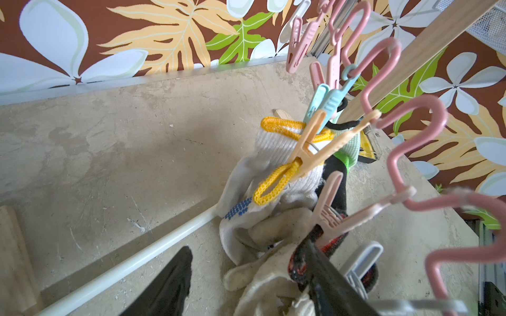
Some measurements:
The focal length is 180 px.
**How far is the white rod at (123, 265) from where the picture was taken, in inches? Format: JSON**
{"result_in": 7.6}

**Move the end effector until it points at the white rod at (123, 265) — how far in each direction, sideways and vertical, in inches? Format: JSON Use signs: + is right and down.**
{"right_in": -5.5, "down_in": 3.9}

**Say how far the tool tip is from the yellow cuff at (276, 124). (Unit: inches) Format: JSON**
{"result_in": 4.0}

